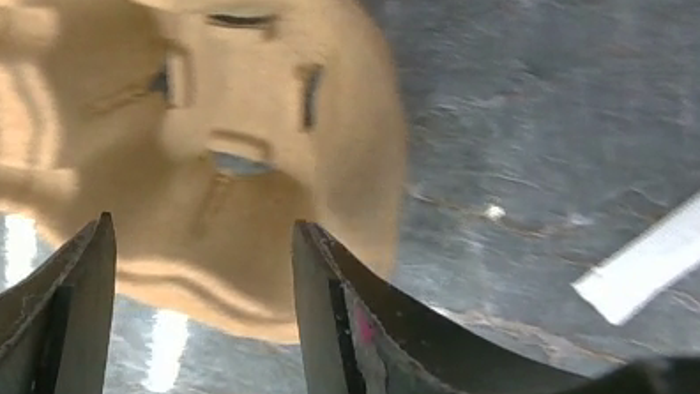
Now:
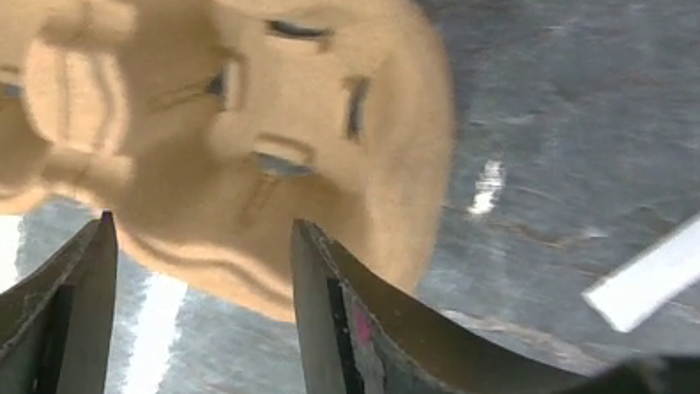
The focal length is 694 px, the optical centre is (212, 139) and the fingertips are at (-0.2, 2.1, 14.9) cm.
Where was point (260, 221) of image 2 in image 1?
[214, 229]
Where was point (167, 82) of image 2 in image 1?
[100, 86]
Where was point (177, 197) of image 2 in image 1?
[127, 206]
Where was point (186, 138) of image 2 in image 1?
[134, 141]
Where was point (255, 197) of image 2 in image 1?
[209, 201]
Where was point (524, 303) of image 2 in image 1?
[507, 295]
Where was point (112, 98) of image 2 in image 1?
[39, 110]
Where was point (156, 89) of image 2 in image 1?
[88, 95]
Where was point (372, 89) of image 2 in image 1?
[324, 78]
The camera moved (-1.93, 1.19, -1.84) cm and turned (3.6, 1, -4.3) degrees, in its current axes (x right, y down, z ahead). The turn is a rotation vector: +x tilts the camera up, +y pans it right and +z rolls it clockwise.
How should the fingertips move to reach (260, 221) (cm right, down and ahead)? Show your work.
Same point in image 1: (214, 229)
Lens distortion: small
Corrected for the turn = (214, 229) rotated by (-3.6, -1, 4.3) degrees = (193, 273)
Shift in x = 193 - 260 = -67 px
Pixels from centre = 193 - 212 = -19 px
Depth = (focal length * move right - pixels from centre * move ahead) / shift = (694 * (-1.93) - (-19) * (-1.84)) / (-67) = (-1339.42 - 34.96) / (-67) = -1374.38 / (-67) = 20.5 cm
Right of the camera = (x - centre x) * depth / focal length = (260 - 212) * 20.5 / 694 = 1.4 cm
Down from the camera = (y - centre y) * depth / focal length = (221 - 139) * 20.5 / 694 = 2.4 cm
From the fingertips = (right, down, depth) - fingertips = (1.4, 2.4, 20.5) - (-0.2, 2.1, 14.9) = (1.6, 0.3, 5.6) cm
Is that point where the fingertips would close? no
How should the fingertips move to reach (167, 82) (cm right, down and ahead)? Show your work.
Same point in image 1: (100, 86)
Lens distortion: small
Corrected for the turn = (100, 86) rotated by (-3.6, -1, 4.3) degrees = (91, 121)
Shift in x = 91 - 167 = -76 px
Pixels from centre = 91 - 212 = -121 px
Depth = (focal length * move right - pixels from centre * move ahead) / shift = (694 * (-1.93) - (-121) * (-1.84)) / (-76) = (-1339.42 - 222.64) / (-76) = -1562.06 / (-76) = 20.6 cm
Right of the camera = (x - centre x) * depth / focal length = (167 - 212) * 20.6 / 694 = -1.3 cm
Down from the camera = (y - centre y) * depth / focal length = (82 - 139) * 20.6 / 694 = -1.7 cm
From the fingertips = (right, down, depth) - fingertips = (-1.3, -1.7, 20.6) - (-0.2, 2.1, 14.9) = (-1.1, -3.8, 5.7) cm
Is that point where the fingertips would close? no
